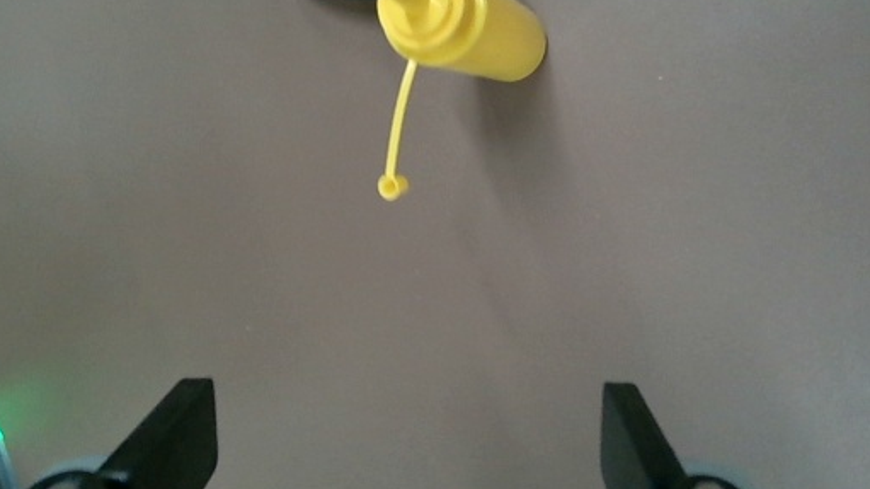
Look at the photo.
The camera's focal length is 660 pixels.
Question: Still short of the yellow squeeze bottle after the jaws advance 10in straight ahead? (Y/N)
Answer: N

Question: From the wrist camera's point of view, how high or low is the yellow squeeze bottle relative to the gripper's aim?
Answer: Approximately 4.1in up.

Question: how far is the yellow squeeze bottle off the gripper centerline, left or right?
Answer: It comes to 0.3in to the right.

